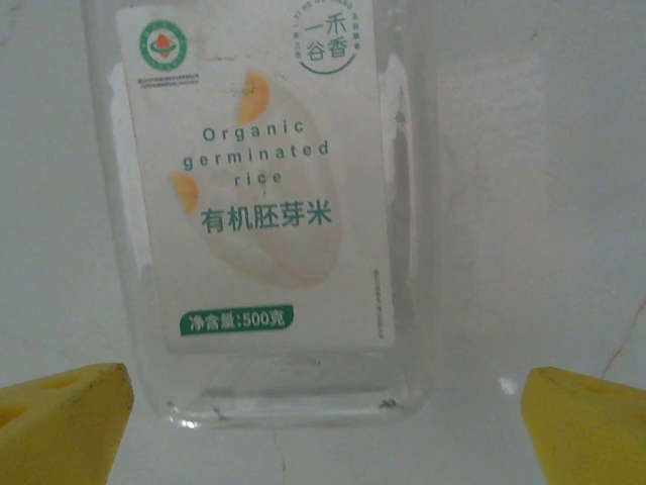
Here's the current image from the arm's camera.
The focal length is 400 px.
Which object has the greater depth, the bottle at 252,202 or point 528,346? Answer in a sentence.
=> For the bottle at 252,202 versus point 528,346, the deeper object is point 528,346.
Would you say point 216,37 is behind the table at 524,153, depth-wise, from the camera's view? (yes/no)
=> No
Point 417,427 — depth? Answer in a sentence.
=> From the look of it, point 417,427 is 16.0 cm from the camera.
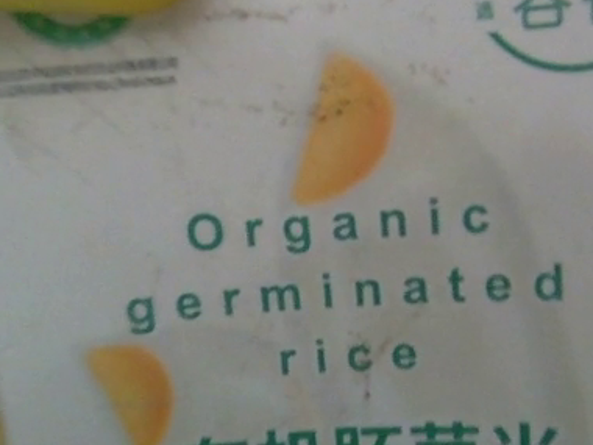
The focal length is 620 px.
Point 169,391 — depth? Answer in a sentence.
=> From the look of it, point 169,391 is 6.8 cm from the camera.
